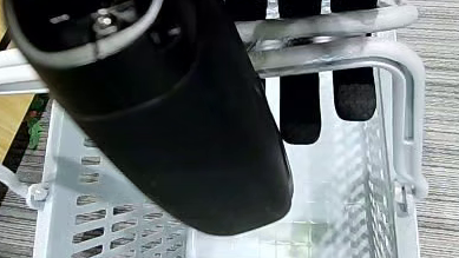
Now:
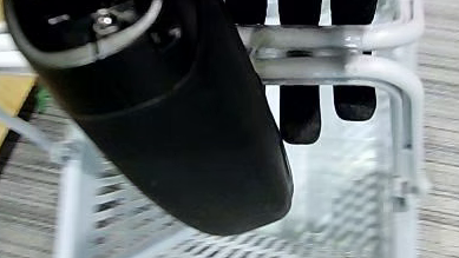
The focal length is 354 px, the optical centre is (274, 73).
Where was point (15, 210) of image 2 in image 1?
[12, 253]
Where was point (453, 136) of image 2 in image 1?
[457, 138]
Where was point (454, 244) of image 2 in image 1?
out of view
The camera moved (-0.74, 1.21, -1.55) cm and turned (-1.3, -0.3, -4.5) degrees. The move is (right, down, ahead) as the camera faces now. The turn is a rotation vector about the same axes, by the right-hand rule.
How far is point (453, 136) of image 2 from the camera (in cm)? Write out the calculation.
Same point in image 1: (457, 138)
Lens distortion: small
With the camera's turn undone = (457, 138) rotated by (1.3, 0.3, 4.5) degrees = (453, 144)
Parallax in y = 144 − 136 = 8 px, too small to triangulate
Depth by eye ≈ 67.7 cm
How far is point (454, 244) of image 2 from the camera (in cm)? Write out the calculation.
Same point in image 1: out of view, so can't triangulate
Depth by eye ≈ 58.5 cm
